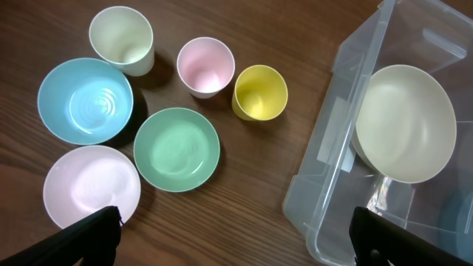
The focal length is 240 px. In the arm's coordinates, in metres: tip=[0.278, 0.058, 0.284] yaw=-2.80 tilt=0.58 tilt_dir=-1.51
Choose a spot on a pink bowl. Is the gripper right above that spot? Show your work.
Pink bowl: pixel (92, 178)
Going straight down, the gripper lands at: (203, 173)
Gap right in the picture ≈ -0.163 m
Gap up in the picture ≈ -0.010 m
Picture right, in the arm's axes = (cos(yaw), sin(yaw)) = (cos(-2.80), sin(-2.80)) = (-0.942, -0.335)
Picture up, in the arm's axes = (-sin(yaw), cos(yaw)) = (0.335, -0.942)
Move = gap right × picture right + gap up × picture up = -0.163 × (-0.942, -0.335) + (-0.010) × (0.335, -0.942) = (0.150, 0.064) m
New position = tip + move = (0.278, 0.058) + (0.150, 0.064) = (0.428, 0.122) m
Distance to move = √(0.150² + 0.064²) = 0.163 m
Lined up (within 0.02 m)? 0.163 ≥ 0.02, so no
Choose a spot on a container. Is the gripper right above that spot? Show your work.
Container: pixel (416, 33)
Going straight down, the gripper lands at: (203, 173)
Gap right in the picture ≈ 0.325 m
Gap up in the picture ≈ 0.223 m
Picture right, in the arm's axes = (cos(yaw), sin(yaw)) = (cos(-2.80), sin(-2.80)) = (-0.942, -0.335)
Picture up, in the arm's axes = (-sin(yaw), cos(yaw)) = (0.335, -0.942)
Move = gap right × picture right + gap up × picture up = 0.325 × (-0.942, -0.335) + 0.223 × (0.335, -0.942) = (-0.231, -0.319) m
New position = tip + move = (0.278, 0.058) + (-0.231, -0.319) = (0.047, -0.261) m
Distance to move = √((-0.231)² + (-0.319)²) = 0.394 m
Lined up (within 0.02 m)? 0.394 ≥ 0.02, so no
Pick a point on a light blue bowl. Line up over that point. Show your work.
Light blue bowl: pixel (84, 94)
Going straight down, the gripper lands at: (203, 173)
Gap right in the picture ≈ -0.181 m
Gap up in the picture ≈ 0.115 m
Picture right, in the arm's axes = (cos(yaw), sin(yaw)) = (cos(-2.80), sin(-2.80)) = (-0.942, -0.335)
Picture up, in the arm's axes = (-sin(yaw), cos(yaw)) = (0.335, -0.942)
Move = gap right × picture right + gap up × picture up = -0.181 × (-0.942, -0.335) + 0.115 × (0.335, -0.942) = (0.209, -0.048) m
New position = tip + move = (0.278, 0.058) + (0.209, -0.048) = (0.487, 0.010) m
Distance to move = √(0.209² + (-0.048)²) = 0.214 m
Lined up before the move (within 0.02 m)? 0.214 ≥ 0.02, so no
